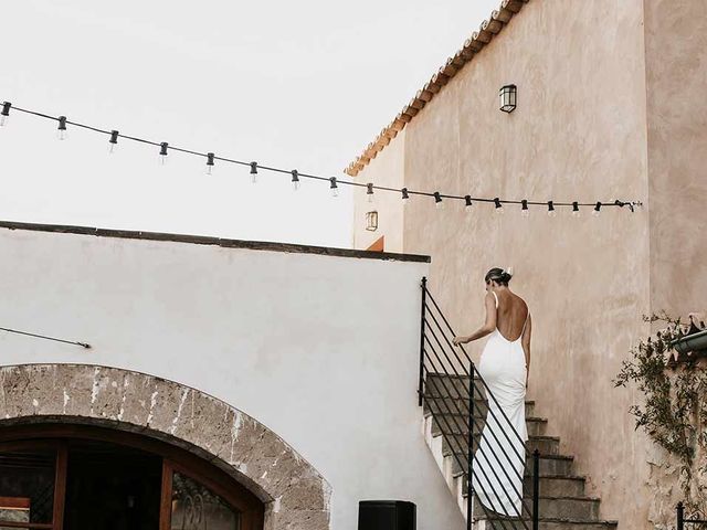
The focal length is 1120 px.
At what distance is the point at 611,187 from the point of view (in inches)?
312

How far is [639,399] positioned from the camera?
7.26 meters

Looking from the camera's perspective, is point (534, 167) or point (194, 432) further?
point (534, 167)

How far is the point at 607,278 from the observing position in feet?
25.7

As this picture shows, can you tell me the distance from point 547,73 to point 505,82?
0.83 m

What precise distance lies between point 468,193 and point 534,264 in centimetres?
163

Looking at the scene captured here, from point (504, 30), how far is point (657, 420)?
437 centimetres

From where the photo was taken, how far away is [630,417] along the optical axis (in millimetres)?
7352

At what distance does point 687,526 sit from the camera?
6.71 meters

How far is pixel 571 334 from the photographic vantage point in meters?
8.30

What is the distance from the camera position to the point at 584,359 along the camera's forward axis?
26.5 ft

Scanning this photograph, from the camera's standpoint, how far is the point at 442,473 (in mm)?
7809

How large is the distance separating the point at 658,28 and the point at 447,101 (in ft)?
12.6

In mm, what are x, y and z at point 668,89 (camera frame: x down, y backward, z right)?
(-1192, -7598, 2148)

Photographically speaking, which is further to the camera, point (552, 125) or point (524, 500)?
point (552, 125)

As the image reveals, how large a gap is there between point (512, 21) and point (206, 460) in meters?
4.77

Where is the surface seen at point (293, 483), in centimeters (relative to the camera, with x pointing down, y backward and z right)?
(149, -762, -41)

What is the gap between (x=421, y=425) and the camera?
7984 millimetres

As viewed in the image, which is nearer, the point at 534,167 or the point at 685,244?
the point at 685,244

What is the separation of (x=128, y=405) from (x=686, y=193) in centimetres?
398

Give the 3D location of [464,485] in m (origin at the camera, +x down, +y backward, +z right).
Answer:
(1.48, -7.48, 0.74)
